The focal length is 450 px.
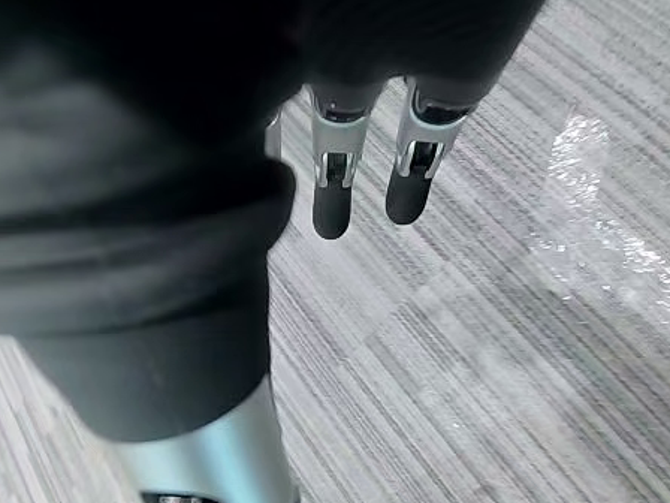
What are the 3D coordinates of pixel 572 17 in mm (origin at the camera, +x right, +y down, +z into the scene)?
(265, -259, 564)

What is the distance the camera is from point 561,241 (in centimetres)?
54.7

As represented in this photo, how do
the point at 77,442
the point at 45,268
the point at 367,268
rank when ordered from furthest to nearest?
the point at 77,442 > the point at 367,268 > the point at 45,268

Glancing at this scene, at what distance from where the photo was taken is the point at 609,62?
0.541 metres

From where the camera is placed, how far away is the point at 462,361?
1.872 ft

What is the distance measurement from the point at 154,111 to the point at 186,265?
0.066 feet

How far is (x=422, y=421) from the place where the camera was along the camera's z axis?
1.939 feet

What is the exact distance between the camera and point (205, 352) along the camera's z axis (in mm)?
69

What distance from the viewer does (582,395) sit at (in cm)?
50.5

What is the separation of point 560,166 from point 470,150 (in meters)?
0.105

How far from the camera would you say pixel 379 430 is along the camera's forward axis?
623mm

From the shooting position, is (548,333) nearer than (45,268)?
No

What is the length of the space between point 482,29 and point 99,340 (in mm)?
75

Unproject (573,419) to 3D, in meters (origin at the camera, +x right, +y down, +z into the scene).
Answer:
(0.265, 0.188, 0.507)

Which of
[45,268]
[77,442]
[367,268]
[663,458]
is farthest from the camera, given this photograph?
[77,442]

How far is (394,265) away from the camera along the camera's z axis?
633mm

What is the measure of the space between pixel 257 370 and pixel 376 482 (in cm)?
62.4

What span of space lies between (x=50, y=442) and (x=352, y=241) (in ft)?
3.720

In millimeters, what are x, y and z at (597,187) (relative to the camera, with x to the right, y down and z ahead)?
(287, -67, 532)

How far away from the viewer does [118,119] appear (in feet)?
0.159

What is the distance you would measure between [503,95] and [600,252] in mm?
220

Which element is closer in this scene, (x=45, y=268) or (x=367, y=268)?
(x=45, y=268)
